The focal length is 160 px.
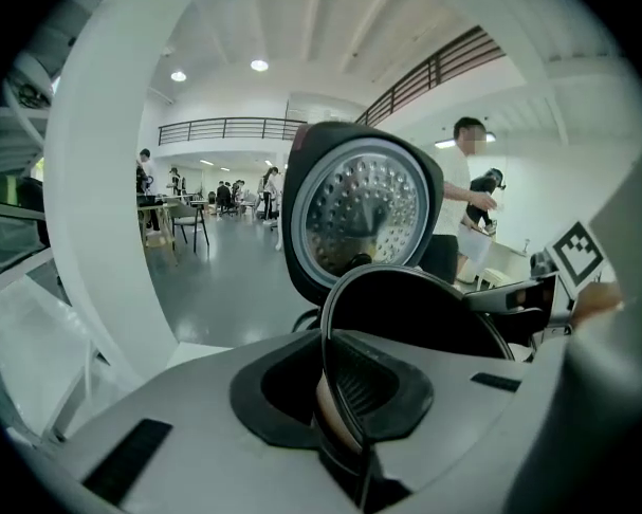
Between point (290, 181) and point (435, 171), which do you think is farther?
point (435, 171)

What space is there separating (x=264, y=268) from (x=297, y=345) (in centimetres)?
203.9

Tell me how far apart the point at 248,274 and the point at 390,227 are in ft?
6.15

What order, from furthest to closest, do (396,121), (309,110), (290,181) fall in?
(309,110) → (396,121) → (290,181)

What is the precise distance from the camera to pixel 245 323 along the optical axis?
117.1 centimetres

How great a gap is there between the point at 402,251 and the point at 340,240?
0.13m

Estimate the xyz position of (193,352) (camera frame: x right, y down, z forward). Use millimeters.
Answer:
(-327, 247, 308)

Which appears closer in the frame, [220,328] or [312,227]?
[312,227]

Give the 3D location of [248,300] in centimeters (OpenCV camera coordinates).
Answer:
(-69.0, 41.8, 140.4)

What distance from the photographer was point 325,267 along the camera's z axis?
240 millimetres

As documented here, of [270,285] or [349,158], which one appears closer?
[349,158]

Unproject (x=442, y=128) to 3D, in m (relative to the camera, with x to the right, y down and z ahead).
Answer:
(2.143, -2.265, 1.892)

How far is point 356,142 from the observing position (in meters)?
0.16

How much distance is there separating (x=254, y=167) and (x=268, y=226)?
2.59 m

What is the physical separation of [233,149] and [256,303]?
17.589 feet

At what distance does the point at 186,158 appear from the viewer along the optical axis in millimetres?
3953

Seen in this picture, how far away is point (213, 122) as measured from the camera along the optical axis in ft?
12.26

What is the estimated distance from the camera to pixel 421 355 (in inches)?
2.47

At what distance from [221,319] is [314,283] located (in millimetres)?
1313

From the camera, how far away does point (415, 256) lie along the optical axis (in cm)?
27.3

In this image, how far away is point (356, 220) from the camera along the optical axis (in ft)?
0.71

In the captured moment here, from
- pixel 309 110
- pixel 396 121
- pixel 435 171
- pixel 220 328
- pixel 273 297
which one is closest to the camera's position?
pixel 435 171

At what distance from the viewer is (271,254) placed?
238.6cm
